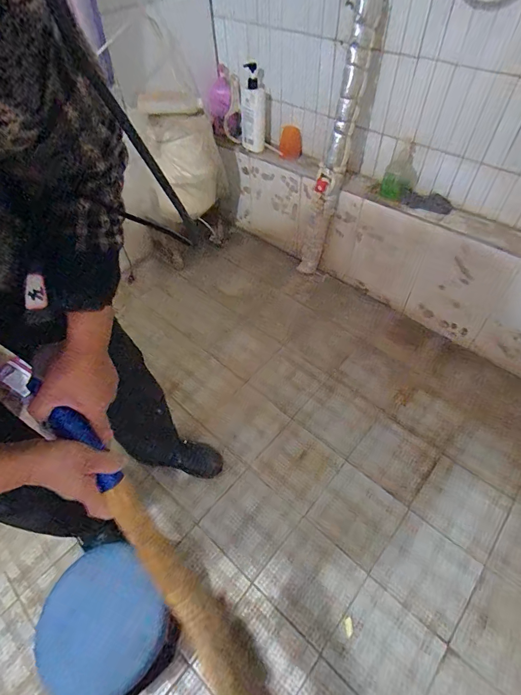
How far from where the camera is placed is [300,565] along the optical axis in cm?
91.1

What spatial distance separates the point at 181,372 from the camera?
125.1 cm

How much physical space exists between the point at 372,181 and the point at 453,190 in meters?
0.27

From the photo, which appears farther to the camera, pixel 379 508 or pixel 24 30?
pixel 379 508

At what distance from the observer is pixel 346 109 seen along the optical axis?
104.5 cm

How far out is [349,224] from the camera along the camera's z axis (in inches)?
51.21

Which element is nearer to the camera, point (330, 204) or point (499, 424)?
point (499, 424)

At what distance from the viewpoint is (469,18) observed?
851mm

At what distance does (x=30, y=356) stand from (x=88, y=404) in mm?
85

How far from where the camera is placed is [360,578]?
0.89m

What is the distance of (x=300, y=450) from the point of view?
3.586 ft

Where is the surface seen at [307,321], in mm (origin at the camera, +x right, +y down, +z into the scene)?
(178, -98, 1374)

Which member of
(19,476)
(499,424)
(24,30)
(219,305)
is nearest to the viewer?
(24,30)

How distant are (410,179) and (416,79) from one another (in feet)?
0.84

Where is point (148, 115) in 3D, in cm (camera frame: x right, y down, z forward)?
(-35.7, -73.8, 116.4)

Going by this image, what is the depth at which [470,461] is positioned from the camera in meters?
1.05

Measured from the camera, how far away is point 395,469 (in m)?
1.04

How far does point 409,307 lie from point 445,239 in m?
0.31

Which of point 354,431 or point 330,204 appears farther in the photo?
point 330,204

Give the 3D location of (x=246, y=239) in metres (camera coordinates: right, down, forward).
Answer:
(-0.065, -0.487, 1.657)

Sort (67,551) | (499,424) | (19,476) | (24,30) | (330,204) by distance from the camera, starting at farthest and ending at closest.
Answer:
(330,204)
(499,424)
(67,551)
(19,476)
(24,30)

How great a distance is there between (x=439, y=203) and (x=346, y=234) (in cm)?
31.9

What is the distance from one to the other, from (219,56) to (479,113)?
897 mm
